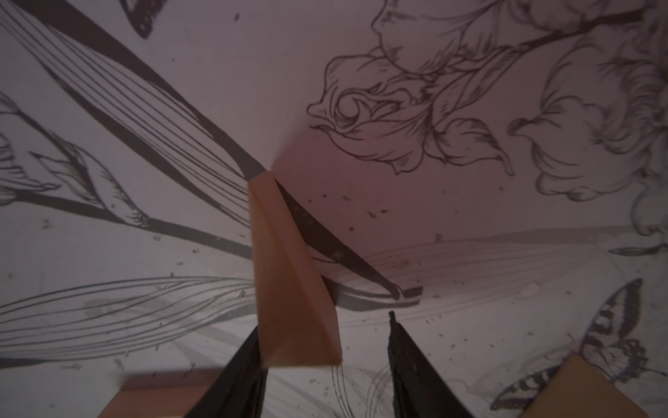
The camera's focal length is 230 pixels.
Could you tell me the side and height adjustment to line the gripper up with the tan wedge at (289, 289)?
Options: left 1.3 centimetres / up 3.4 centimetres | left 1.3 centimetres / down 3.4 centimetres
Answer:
left 1.3 centimetres / up 3.4 centimetres
